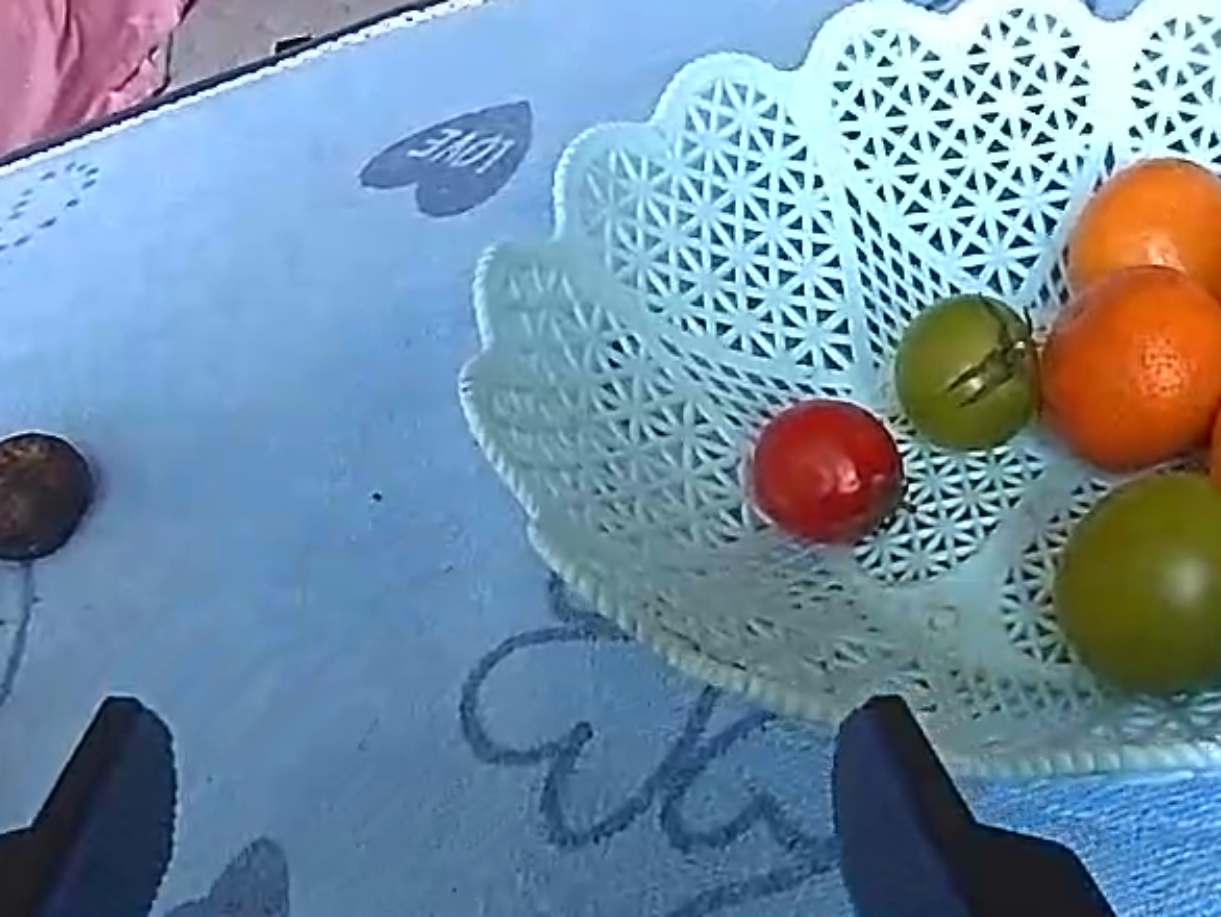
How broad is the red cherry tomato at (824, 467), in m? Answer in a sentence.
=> The red cherry tomato at (824, 467) has a width of 0.028 m.
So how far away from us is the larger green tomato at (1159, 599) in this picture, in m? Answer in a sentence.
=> The estimated depth of the larger green tomato at (1159, 599) from the camera is 0.172 m.
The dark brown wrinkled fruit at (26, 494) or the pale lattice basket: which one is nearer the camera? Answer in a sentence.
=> Between the dark brown wrinkled fruit at (26, 494) and the pale lattice basket, the one more in the foreground is the pale lattice basket.
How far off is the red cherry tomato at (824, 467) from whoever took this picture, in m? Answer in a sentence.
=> From where the picture was taken, the red cherry tomato at (824, 467) is about 0.225 m away.
